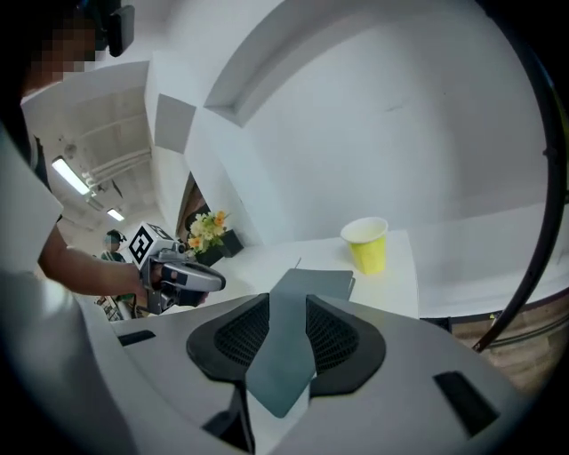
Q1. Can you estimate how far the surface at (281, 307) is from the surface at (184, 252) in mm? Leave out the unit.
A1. 222

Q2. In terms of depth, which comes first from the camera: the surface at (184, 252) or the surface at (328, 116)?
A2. surface at (184, 252)

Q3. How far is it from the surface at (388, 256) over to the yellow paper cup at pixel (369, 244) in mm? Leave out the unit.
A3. 79

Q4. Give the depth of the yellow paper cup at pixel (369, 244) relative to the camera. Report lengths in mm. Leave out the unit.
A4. 166

